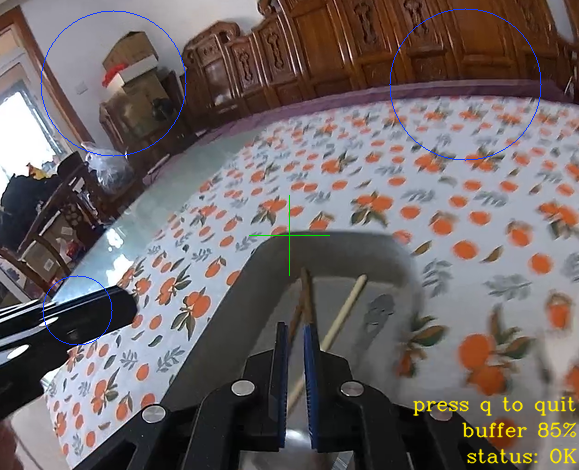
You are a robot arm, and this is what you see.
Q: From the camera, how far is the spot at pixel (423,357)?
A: Estimated at 0.160 meters.
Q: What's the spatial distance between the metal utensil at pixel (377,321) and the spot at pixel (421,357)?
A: Estimated: 0.044 meters.
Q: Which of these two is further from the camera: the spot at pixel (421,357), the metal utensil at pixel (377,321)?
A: The metal utensil at pixel (377,321), I'd say.
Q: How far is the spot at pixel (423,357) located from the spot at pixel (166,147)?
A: They're about 1.905 meters apart.
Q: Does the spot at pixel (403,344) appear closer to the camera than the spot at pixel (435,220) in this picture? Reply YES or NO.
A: YES
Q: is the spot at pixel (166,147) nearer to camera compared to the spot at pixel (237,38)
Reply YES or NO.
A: NO
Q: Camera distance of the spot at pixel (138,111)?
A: Around 1.606 meters.
